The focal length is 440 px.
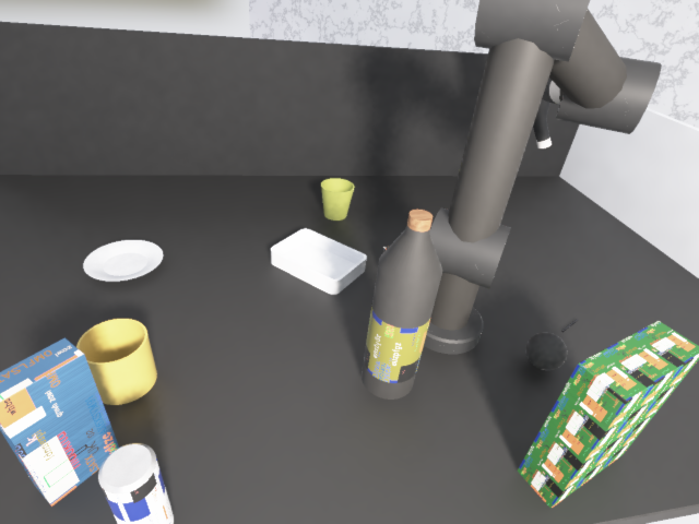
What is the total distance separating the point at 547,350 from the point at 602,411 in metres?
0.271

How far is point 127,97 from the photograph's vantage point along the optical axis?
3.744ft

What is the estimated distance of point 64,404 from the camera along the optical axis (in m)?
0.481

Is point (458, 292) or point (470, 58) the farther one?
point (470, 58)

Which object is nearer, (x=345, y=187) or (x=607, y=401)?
(x=607, y=401)

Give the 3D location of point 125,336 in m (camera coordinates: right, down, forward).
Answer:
(-0.353, 0.118, 0.684)

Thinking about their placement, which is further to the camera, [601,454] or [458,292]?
[458,292]

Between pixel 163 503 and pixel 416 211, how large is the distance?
44.7 cm

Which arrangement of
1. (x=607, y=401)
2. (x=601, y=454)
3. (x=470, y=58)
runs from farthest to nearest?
1. (x=470, y=58)
2. (x=601, y=454)
3. (x=607, y=401)

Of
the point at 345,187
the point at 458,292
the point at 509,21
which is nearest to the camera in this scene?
the point at 509,21

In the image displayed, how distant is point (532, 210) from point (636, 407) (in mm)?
903

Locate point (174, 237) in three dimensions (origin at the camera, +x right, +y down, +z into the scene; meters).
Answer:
(-0.410, -0.057, 1.017)

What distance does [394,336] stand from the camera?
61.7cm

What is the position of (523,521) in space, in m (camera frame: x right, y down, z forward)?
(0.223, 0.332, 0.557)

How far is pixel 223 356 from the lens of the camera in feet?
2.417

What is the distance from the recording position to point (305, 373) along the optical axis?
0.721 meters

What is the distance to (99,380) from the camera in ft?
2.007

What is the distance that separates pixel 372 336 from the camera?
0.646 m

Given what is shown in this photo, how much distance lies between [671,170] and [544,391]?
0.789 m

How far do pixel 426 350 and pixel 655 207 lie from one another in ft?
2.794

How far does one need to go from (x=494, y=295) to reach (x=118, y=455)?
75.3cm

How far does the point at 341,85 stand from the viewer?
4.024 ft

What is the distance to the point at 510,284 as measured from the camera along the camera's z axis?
3.221 feet
